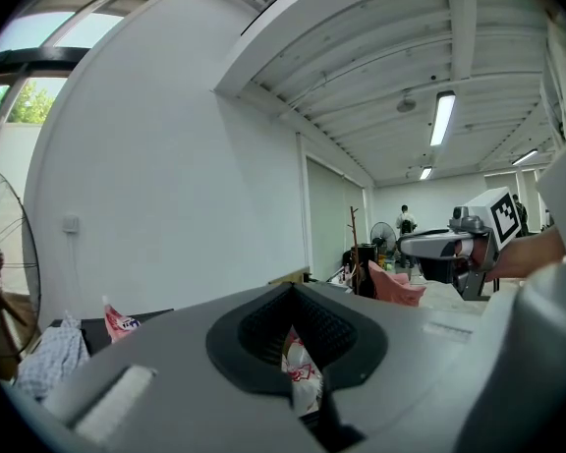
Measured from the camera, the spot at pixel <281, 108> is 130.1 centimeters away.
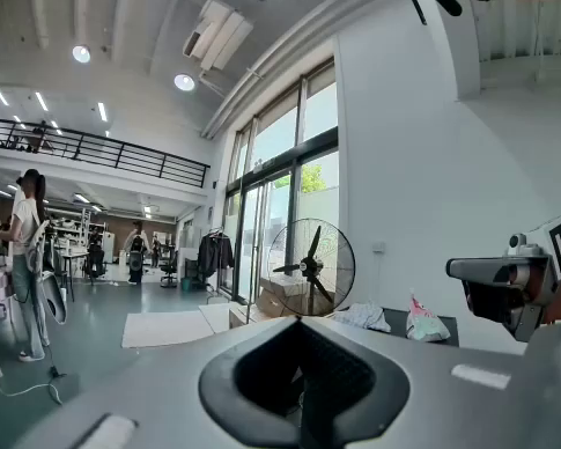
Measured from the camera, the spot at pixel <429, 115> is 95.9 centimeters away.
